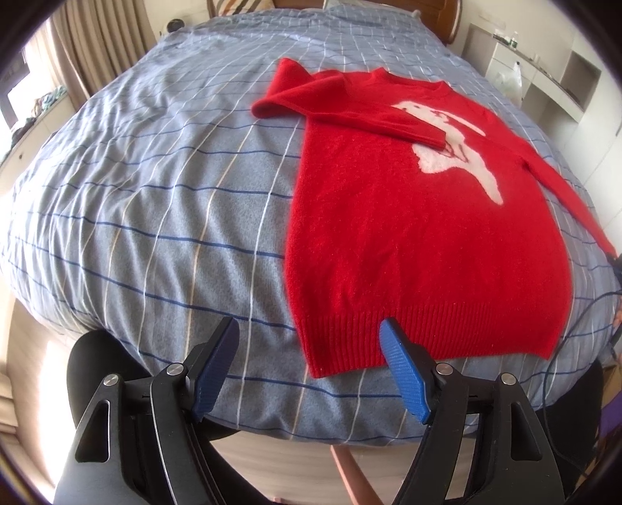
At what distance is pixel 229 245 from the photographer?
0.174 meters

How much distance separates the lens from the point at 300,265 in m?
0.164

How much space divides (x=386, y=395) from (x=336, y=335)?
0.233 ft

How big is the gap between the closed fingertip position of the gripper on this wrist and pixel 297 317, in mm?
31

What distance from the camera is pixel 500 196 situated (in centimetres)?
19.3

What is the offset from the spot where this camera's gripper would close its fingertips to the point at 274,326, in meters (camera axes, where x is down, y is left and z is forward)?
(0.015, 0.024, 0.039)

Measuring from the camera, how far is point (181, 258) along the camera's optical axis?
0.564 ft

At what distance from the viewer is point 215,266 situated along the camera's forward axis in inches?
6.75

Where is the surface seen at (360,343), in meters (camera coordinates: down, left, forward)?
(0.061, -0.038, 0.161)

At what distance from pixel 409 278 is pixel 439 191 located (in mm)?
91

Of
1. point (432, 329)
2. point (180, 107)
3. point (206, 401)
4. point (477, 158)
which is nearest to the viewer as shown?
point (206, 401)

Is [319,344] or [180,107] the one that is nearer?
[319,344]

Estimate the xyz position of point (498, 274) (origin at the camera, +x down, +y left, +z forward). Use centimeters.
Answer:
(1.4, -16.4, 15.9)

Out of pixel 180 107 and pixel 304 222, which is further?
pixel 180 107

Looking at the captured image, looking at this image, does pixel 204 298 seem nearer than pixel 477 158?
Yes

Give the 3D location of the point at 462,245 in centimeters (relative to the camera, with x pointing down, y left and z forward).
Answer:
(-1.0, -12.5, 16.6)

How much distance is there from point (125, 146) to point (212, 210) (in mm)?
224

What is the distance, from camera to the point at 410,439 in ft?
0.551

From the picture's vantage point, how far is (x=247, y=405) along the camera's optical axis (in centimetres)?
16.3

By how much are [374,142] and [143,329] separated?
0.910 feet

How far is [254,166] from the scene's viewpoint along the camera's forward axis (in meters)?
0.205

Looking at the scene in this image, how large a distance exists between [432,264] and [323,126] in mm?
178

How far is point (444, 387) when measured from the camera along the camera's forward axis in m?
0.061

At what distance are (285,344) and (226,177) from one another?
0.152 meters

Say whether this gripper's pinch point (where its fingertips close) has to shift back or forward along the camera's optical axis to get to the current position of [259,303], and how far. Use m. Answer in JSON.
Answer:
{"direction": "forward", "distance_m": 0.039}

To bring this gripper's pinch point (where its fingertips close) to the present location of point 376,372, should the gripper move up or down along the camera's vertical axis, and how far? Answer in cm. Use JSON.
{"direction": "down", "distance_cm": 5.4}

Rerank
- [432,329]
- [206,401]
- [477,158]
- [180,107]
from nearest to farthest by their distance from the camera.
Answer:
[206,401]
[432,329]
[477,158]
[180,107]
